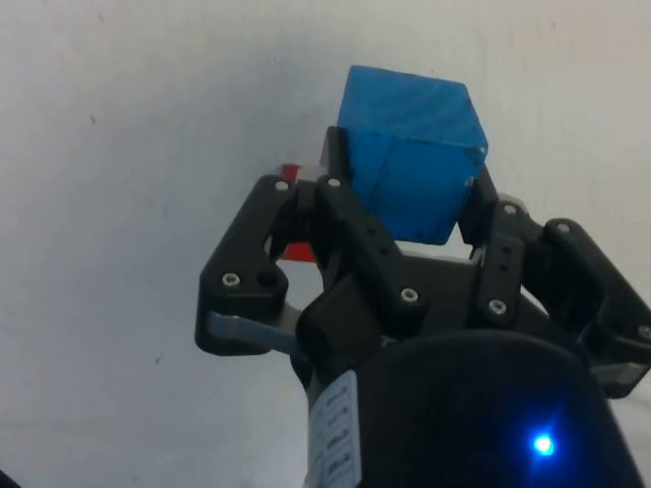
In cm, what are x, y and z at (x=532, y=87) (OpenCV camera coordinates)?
(13.8, -11.2, 41.9)

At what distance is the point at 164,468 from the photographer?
68.5cm

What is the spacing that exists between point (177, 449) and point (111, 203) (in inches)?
12.78

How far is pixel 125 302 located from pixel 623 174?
40.7 cm

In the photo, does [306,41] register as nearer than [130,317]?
Yes

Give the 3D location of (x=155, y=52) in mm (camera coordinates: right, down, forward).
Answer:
(-105, -124, 380)

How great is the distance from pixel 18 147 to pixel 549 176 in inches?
14.82

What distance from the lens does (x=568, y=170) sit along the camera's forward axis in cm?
46.7

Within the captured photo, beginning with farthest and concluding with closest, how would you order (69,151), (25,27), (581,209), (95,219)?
(581,209), (95,219), (69,151), (25,27)

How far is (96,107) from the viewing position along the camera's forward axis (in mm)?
400

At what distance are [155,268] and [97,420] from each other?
0.712 feet

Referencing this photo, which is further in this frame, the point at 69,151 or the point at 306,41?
the point at 69,151

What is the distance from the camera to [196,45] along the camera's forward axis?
0.379 metres

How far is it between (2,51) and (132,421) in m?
0.384

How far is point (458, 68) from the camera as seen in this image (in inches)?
15.92

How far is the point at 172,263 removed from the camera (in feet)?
1.616

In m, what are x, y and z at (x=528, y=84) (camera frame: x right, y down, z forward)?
(0.134, -0.114, 0.417)

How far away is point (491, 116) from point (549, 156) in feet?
0.200

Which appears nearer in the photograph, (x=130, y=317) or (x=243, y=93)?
(x=243, y=93)

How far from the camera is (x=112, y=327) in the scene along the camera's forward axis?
53.4 centimetres

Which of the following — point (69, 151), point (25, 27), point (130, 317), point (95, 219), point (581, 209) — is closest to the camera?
point (25, 27)

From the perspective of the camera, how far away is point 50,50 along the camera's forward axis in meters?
0.374

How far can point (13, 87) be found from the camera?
0.387 m
